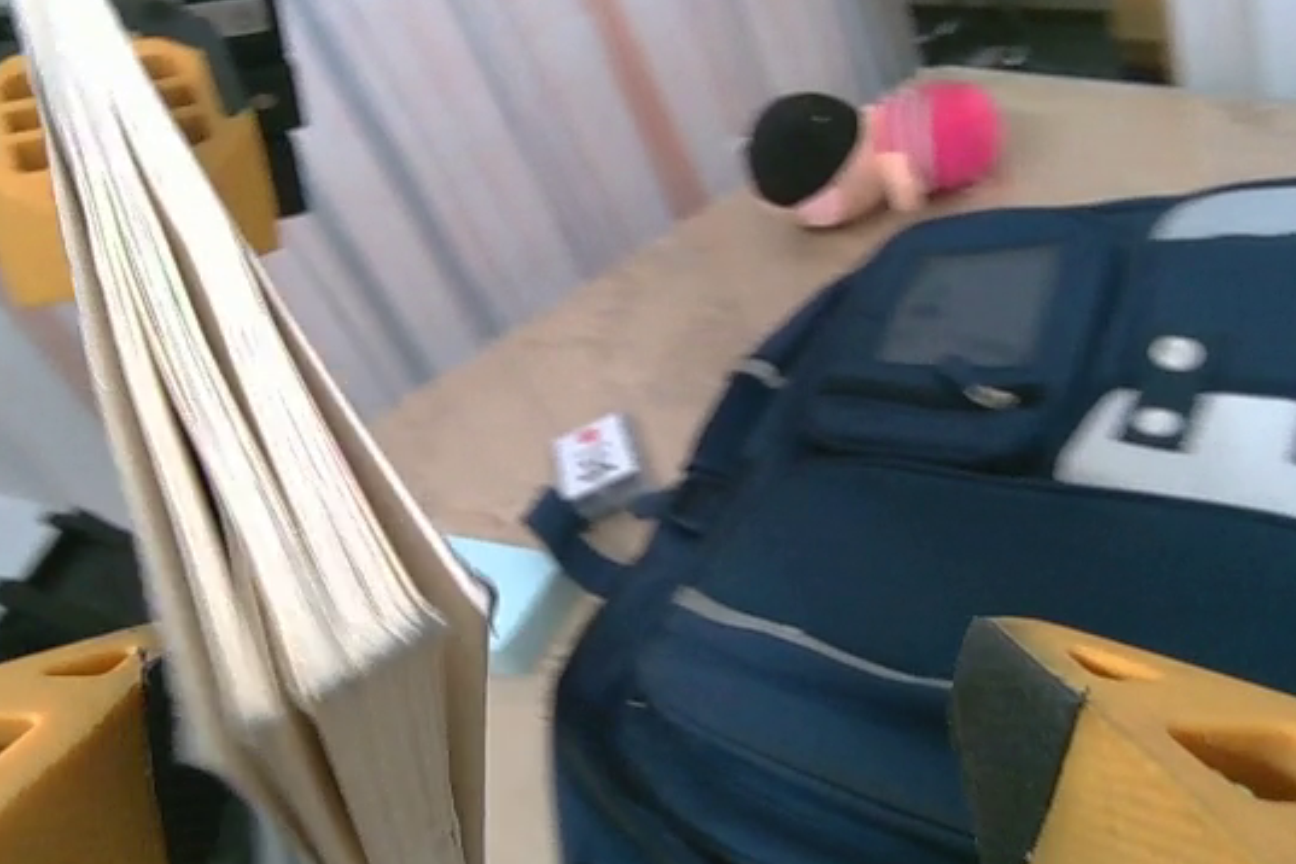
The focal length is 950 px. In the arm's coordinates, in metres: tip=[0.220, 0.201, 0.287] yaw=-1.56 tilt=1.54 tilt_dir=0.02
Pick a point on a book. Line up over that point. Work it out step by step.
Book: at (235, 447)
Going straight down, the gripper lands: below the image
Gap right in the image ≈ -0.011 m
Gap up in the image ≈ -0.009 m, ignoring height (the point only appears above the landing spot because of the viewpoint)
Image right, in the arm's axes = (cos(yaw), sin(yaw)) = (cos(-1.56), sin(-1.56)) = (0.011, -1.000)
Image up, in the arm's axes = (-sin(yaw), cos(yaw)) = (1.000, 0.011)
Move = gap right × image right + gap up × image up = -0.011 × (0.011, -1.000) + (-0.009) × (1.000, 0.011) = (-0.009, 0.011) m
Goal = tip + move = (0.220, 0.201) + (-0.009, 0.011) = (0.211, 0.212) m
Distance to move = √((-0.009)² + 0.011²) = 0.014 m
Already lined up (within 0.02 m)? 0.014 < 0.02, so yes
